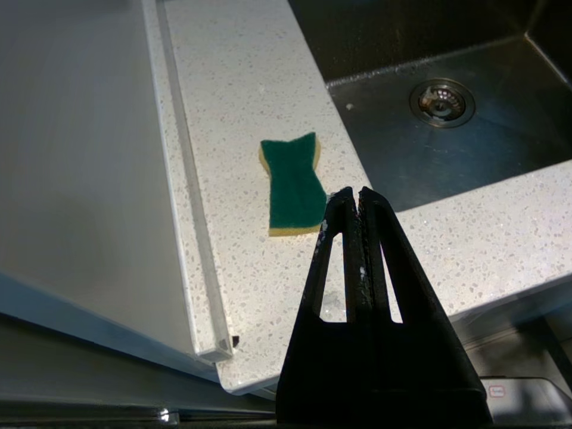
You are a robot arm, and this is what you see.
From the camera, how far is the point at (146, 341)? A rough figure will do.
About 207 millimetres
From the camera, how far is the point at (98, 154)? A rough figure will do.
About 216 millimetres
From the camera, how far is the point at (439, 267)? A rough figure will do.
About 315 millimetres
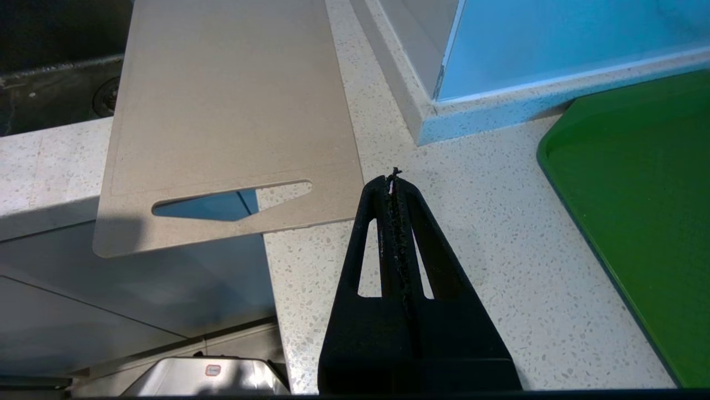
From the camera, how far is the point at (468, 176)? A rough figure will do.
About 359 millimetres
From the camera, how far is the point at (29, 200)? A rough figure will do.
About 345 millimetres
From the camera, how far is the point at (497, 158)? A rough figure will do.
About 371 millimetres
